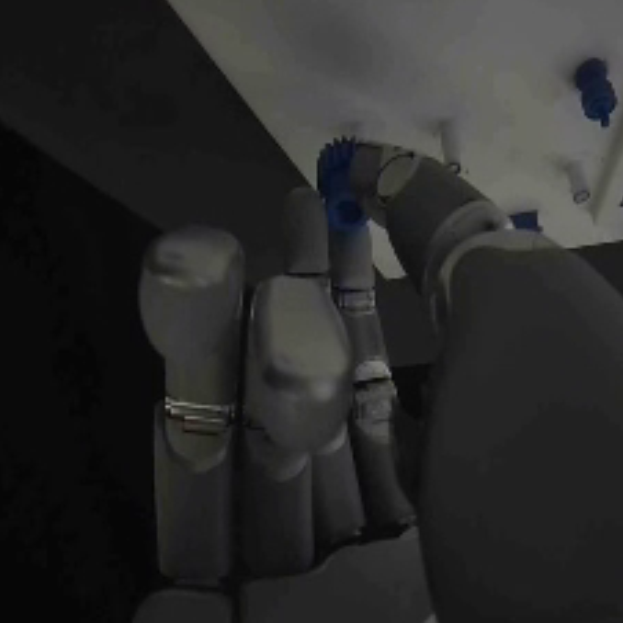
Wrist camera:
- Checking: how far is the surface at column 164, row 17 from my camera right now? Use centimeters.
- Estimated at 11.3cm.
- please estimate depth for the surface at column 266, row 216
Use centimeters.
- It's about 23.1cm away.
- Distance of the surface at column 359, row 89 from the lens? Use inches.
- About 5.3in from the camera.
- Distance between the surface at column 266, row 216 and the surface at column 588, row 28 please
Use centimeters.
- Approximately 18.9cm.
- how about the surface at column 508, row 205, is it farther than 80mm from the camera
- Yes.
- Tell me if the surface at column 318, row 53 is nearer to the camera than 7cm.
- No.
